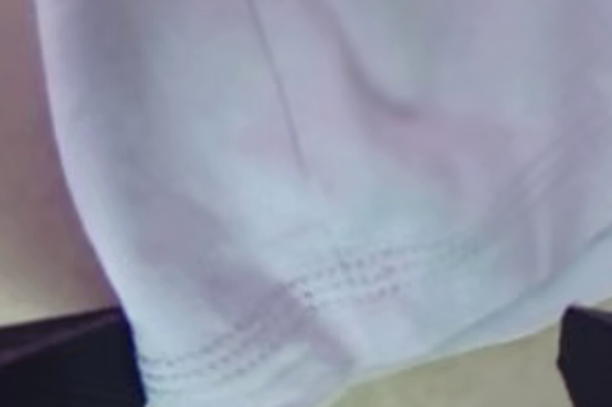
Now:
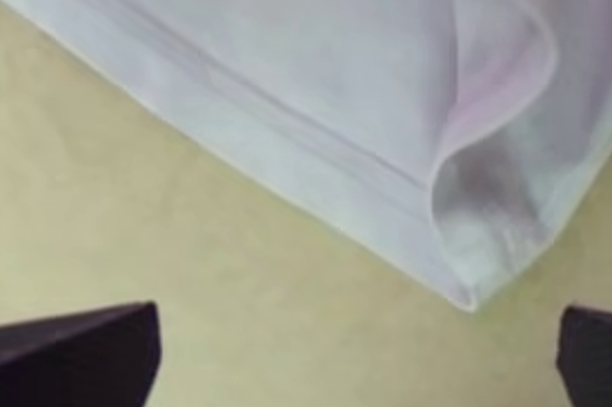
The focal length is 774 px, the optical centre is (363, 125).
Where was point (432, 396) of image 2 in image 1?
out of view
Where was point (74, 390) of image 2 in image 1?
on the gripper
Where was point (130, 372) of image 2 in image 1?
on the gripper
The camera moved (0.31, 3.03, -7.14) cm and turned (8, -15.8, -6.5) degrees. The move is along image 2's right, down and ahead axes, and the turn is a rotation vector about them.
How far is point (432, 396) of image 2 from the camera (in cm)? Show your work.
Match in image 1: out of view, so can't triangulate
Depth by eye ≈ 18.3 cm
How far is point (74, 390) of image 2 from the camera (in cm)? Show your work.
Match in image 1: it moves with the camera, so can't triangulate
Depth by eye ≈ 8.2 cm
